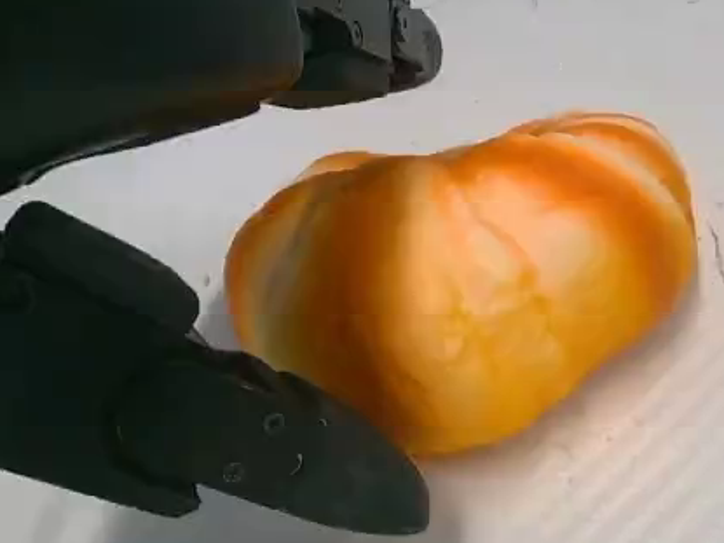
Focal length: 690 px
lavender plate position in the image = not in the image
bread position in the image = column 477, row 278
